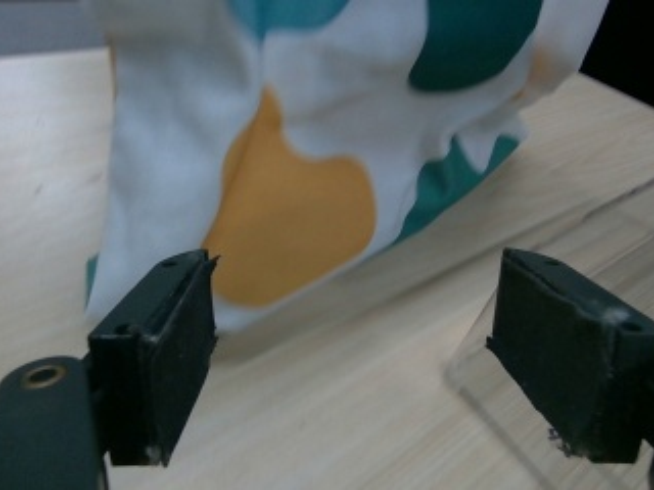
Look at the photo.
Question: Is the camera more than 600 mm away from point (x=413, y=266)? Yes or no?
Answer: no

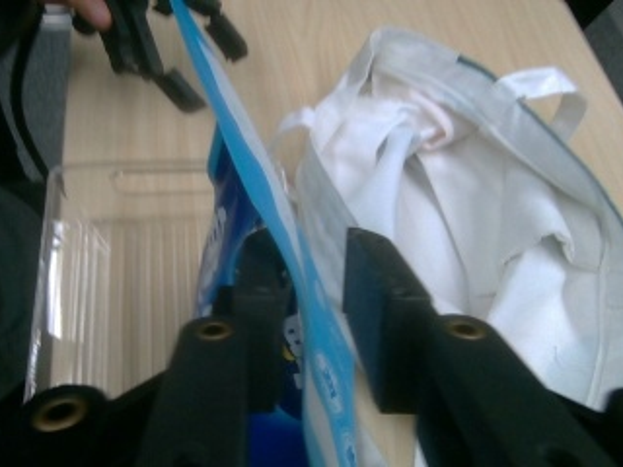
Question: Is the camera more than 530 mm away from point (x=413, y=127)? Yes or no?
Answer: no

